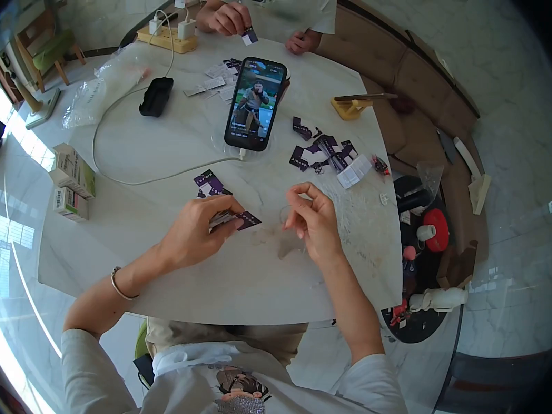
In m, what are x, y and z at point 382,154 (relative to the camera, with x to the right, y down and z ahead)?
(0.304, -0.148, 0.534)

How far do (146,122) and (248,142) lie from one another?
0.209 metres

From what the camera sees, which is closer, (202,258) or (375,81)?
(202,258)

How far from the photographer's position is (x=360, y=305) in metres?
0.322

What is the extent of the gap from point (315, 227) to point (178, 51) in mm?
561

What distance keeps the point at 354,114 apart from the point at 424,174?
2.348 ft

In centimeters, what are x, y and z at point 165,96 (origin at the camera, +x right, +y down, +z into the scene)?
(-22.9, -23.5, 35.6)

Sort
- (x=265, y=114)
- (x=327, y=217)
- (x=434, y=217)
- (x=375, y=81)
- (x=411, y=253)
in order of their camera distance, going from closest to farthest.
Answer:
(x=327, y=217) → (x=265, y=114) → (x=411, y=253) → (x=434, y=217) → (x=375, y=81)

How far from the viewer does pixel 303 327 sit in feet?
1.829

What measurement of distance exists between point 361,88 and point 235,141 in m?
0.578

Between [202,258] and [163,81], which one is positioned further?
[163,81]

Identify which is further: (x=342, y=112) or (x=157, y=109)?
(x=342, y=112)

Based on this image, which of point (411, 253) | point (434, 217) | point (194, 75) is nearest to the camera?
point (194, 75)

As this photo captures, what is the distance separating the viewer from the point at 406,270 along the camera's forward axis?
0.751 metres

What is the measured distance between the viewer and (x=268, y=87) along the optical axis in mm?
326

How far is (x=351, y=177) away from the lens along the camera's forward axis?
426 millimetres

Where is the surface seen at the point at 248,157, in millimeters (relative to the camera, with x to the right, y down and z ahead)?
(-52, -93, 391)

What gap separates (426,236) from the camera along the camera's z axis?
36.30 inches

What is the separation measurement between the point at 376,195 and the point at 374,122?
0.277 m

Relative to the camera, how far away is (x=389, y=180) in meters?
0.516

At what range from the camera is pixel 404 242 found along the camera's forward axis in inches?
38.31

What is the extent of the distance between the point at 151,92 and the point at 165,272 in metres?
0.374

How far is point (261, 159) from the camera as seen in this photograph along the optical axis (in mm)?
398
